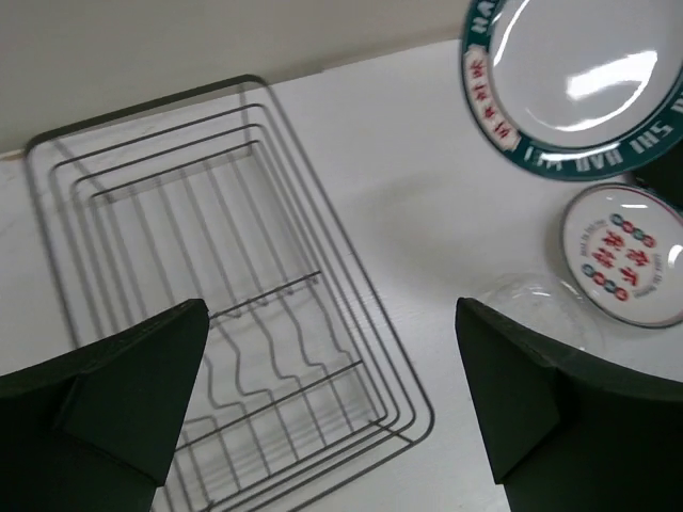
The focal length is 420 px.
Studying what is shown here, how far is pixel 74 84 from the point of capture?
471mm

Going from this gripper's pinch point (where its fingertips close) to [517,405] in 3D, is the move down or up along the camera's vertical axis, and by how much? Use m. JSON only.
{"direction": "down", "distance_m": 0.018}

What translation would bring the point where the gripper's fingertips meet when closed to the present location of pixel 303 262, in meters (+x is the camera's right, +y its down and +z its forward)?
(-0.043, -0.015, 0.346)

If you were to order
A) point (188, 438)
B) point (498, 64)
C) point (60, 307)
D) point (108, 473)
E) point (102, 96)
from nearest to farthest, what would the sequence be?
point (108, 473)
point (498, 64)
point (188, 438)
point (60, 307)
point (102, 96)

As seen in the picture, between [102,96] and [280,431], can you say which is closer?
[280,431]

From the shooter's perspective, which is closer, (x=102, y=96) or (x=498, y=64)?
(x=498, y=64)

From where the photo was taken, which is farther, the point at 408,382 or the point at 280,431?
the point at 408,382

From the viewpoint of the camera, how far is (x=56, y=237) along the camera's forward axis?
0.47 meters

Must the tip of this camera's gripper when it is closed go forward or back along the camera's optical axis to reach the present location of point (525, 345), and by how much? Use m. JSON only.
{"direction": "back", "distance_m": 0.053}

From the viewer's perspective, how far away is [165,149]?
1.704 feet

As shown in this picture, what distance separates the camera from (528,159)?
13.54 inches

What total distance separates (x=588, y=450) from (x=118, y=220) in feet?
1.72

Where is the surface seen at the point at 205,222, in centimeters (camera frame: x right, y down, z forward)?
(-16.6, -4.7, 49.7)

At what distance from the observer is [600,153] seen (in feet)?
1.11

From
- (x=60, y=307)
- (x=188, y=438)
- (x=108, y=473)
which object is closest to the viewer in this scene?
(x=108, y=473)

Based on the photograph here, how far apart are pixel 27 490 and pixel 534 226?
22.50 inches

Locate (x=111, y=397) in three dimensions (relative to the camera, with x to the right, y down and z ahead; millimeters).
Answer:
(-51, 30, 91)

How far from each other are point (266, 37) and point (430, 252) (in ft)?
1.10

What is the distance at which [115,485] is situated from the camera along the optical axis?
93mm

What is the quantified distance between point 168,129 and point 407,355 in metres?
0.39

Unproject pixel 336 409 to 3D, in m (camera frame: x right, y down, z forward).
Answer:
(-0.008, 0.157, 0.444)

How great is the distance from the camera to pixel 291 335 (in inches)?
18.31

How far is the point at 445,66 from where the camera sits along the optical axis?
62.3 cm

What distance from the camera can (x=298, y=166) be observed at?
53.8cm

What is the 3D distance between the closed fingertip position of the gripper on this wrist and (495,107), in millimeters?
269

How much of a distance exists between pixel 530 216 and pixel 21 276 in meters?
0.62

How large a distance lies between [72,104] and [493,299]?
1.831 ft
